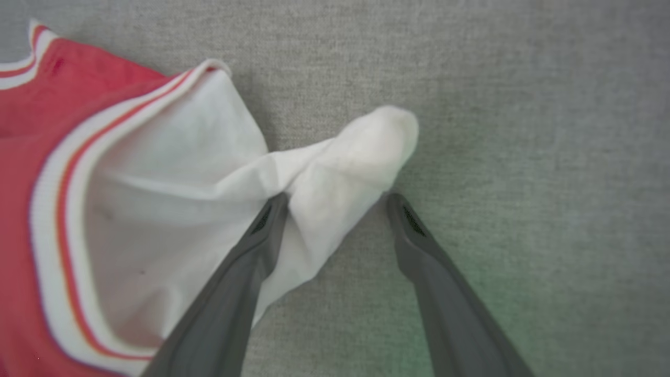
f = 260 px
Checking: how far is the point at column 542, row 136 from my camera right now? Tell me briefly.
About 81 millimeters from the camera.

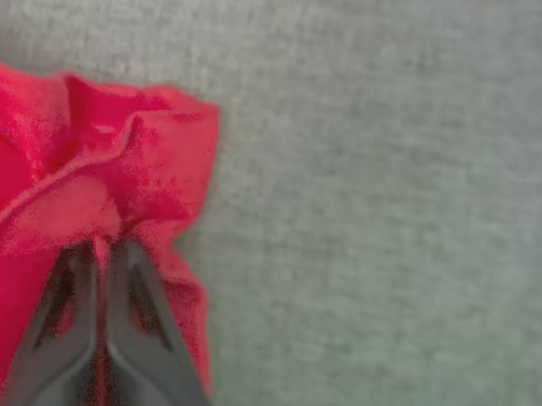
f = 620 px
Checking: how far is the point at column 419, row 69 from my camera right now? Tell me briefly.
About 107 millimeters from the camera.

